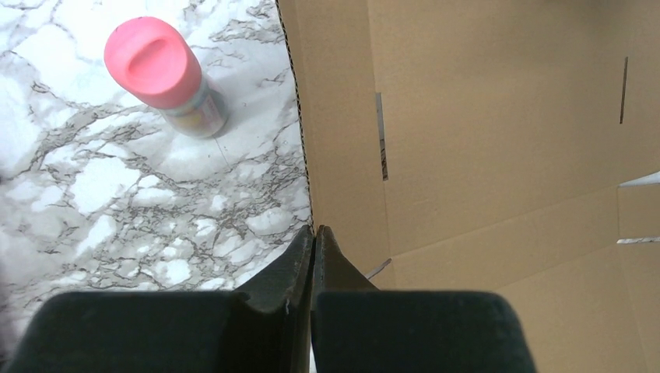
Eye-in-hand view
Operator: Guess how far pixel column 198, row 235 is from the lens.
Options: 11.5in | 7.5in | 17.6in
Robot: 11.5in
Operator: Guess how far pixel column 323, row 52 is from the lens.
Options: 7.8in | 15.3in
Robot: 7.8in
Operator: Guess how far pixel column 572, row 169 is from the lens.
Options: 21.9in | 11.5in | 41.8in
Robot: 11.5in
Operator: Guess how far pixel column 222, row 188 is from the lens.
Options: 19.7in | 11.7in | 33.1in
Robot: 11.7in
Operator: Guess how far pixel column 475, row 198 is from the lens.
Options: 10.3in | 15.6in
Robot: 10.3in
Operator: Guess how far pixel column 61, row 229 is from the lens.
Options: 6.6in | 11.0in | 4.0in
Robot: 11.0in
